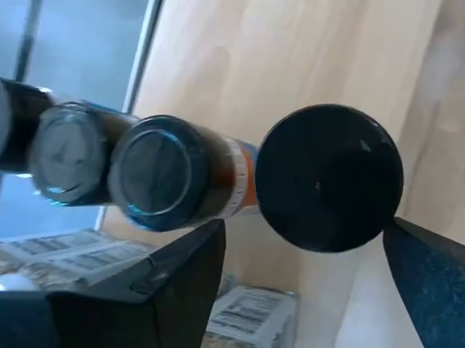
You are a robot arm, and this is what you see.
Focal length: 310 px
Q1. If the image is rotated 180 degrees, which side of the black-lidded jar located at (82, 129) does the black lid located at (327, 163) end up on: left or right?
[A] right [B] left
A1. B

Q2. When the black lid and the black-lidded jar are slid together sideways, which edge of the black-lidded jar makes contact, left or right?
[A] right [B] left
A2. A

